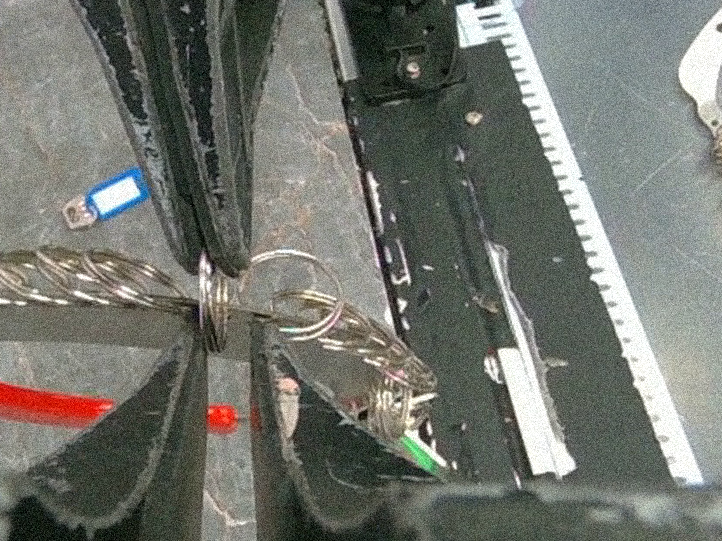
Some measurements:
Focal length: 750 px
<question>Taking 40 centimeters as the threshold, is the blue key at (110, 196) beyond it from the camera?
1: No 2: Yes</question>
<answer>2</answer>
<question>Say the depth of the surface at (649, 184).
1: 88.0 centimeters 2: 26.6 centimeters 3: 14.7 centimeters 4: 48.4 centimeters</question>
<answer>4</answer>
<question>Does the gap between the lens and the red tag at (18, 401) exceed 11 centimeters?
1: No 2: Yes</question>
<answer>2</answer>
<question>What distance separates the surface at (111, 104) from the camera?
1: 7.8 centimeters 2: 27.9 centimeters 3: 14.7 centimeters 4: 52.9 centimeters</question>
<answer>4</answer>
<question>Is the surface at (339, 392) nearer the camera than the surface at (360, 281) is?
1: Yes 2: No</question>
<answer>1</answer>
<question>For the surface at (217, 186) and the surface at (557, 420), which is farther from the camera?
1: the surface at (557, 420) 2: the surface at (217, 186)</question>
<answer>1</answer>
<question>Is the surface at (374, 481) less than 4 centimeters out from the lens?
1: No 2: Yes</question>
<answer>1</answer>
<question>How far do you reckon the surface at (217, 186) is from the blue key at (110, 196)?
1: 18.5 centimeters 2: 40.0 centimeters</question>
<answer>2</answer>
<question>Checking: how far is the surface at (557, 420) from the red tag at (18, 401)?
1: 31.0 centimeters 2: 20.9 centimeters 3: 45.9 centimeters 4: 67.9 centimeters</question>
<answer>1</answer>
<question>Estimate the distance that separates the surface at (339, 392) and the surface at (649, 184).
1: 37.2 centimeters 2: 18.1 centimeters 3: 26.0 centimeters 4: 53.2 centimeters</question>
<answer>1</answer>
